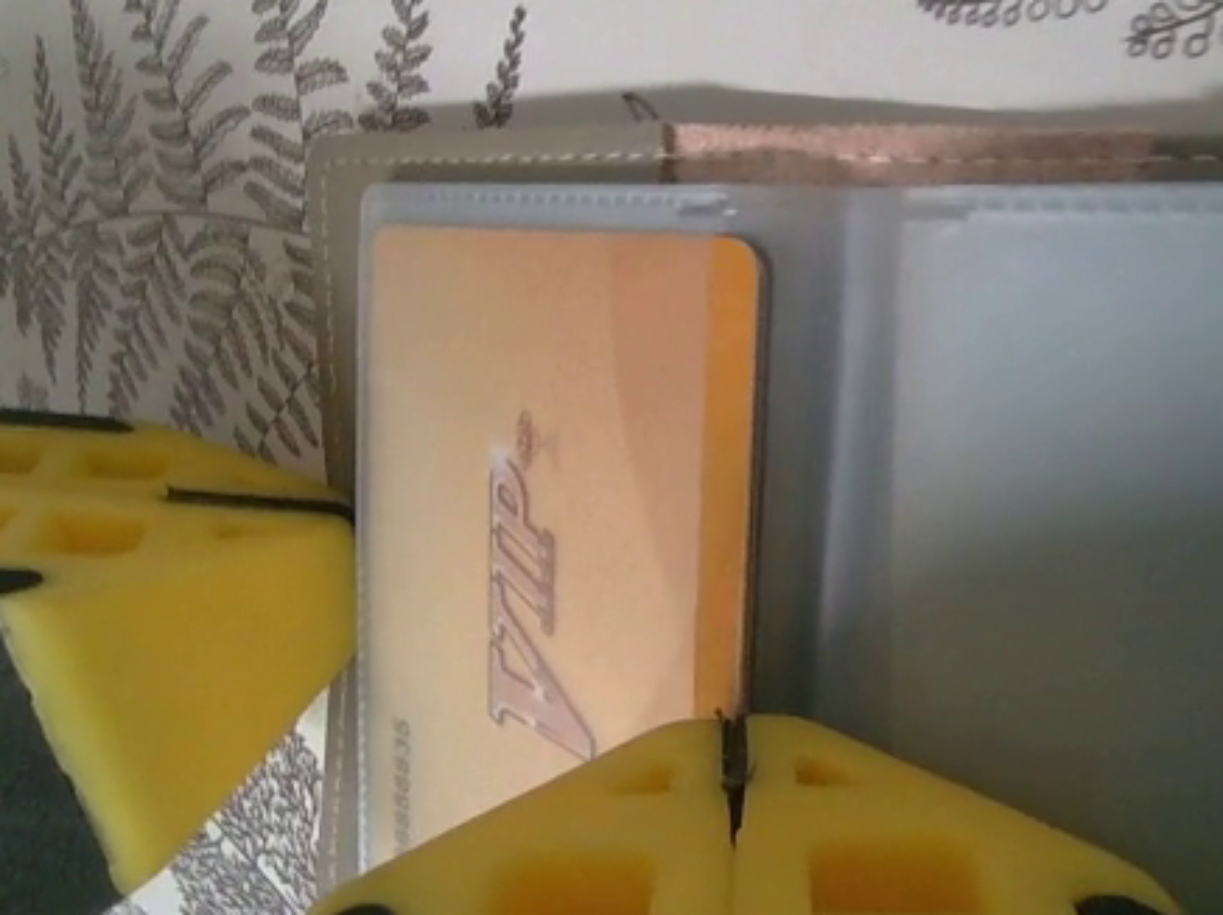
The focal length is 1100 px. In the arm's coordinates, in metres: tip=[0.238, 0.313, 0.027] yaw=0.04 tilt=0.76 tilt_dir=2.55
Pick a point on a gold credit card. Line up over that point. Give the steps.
Gold credit card: at (558, 379)
Going straight down, the gripper lands at: (818, 727)
Gap right in the image ≈ -0.021 m
Gap up in the image ≈ 0.034 m
Image right, in the arm's axes = (cos(yaw), sin(yaw)) = (cos(0.04), sin(0.04)) = (0.999, 0.040)
Image up, in the arm's axes = (-sin(yaw), cos(yaw)) = (-0.040, 0.999)
Move = gap right × image right + gap up × image up = -0.021 × (0.999, 0.040) + 0.034 × (-0.040, 0.999) = (-0.022, 0.033) m
Goal = tip + move = (0.238, 0.313) + (-0.022, 0.033) = (0.216, 0.346) m
Length of the move = √((-0.022)² + 0.033²) = 0.040 m
Already lined up (within 0.02 m)? 0.040 ≥ 0.02, so no
